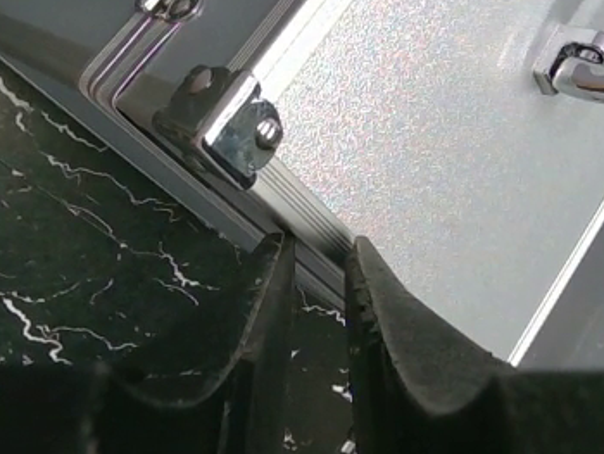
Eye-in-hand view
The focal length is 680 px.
Prompt: What is the depth value of the spot at pixel (x=370, y=92) in cm? Format: JSON
Response: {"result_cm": 13.8}

Prompt: Now find how far the spot at pixel (x=370, y=92) is from the spot at pixel (x=323, y=328). Report lengths in cm. Format: JSON
Response: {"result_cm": 29.0}

Prompt: Can you measure the spot at pixel (x=482, y=366) to the spot at pixel (x=584, y=44) in cm? Format: JSON
Response: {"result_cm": 12.7}

